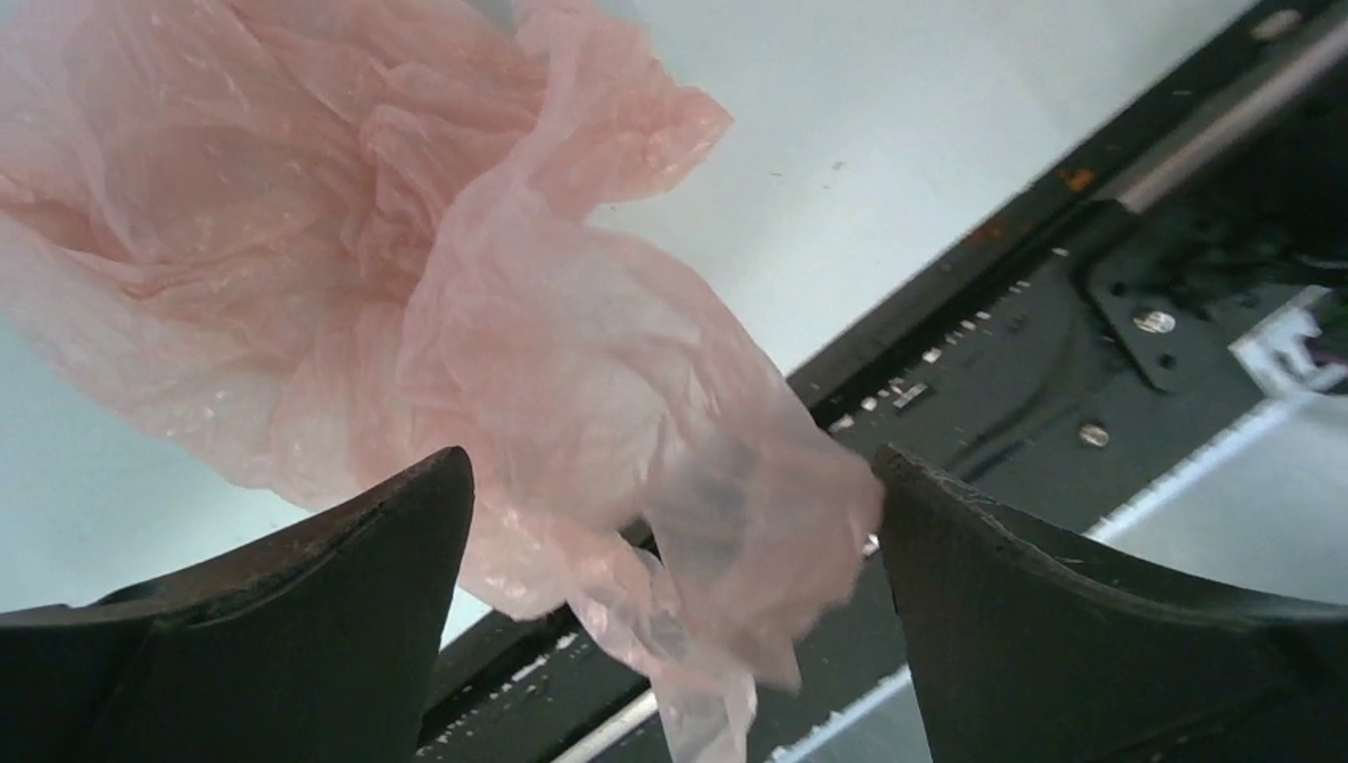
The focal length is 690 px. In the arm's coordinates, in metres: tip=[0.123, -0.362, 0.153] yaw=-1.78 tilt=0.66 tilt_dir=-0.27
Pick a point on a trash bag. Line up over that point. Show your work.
Trash bag: at (310, 274)
Going straight down, the gripper lands at: (657, 351)
Offset right in the picture: about -0.134 m
Offset up in the picture: about 0.034 m
Picture right, in the arm's axes = (cos(yaw), sin(yaw)) = (cos(-1.78), sin(-1.78)) = (-0.208, -0.978)
Picture up, in the arm's axes = (-sin(yaw), cos(yaw)) = (0.978, -0.208)
Move = offset right * picture right + offset up * picture up = -0.134 * (-0.208, -0.978) + 0.034 * (0.978, -0.208) = (0.061, 0.124) m
Goal = tip + move = (0.123, -0.362) + (0.061, 0.124) = (0.184, -0.238) m
Length of the move = sqrt(0.061^2 + 0.124^2) = 0.138 m
Lined up already (within 0.02 m)? 0.138 >= 0.02, so no
